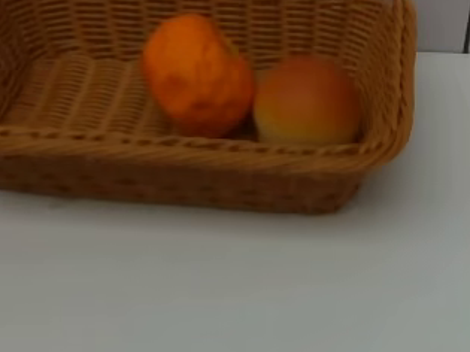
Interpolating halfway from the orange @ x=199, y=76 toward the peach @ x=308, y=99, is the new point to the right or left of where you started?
Right
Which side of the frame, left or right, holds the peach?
Right
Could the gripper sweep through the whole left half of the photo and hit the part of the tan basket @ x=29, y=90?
Yes
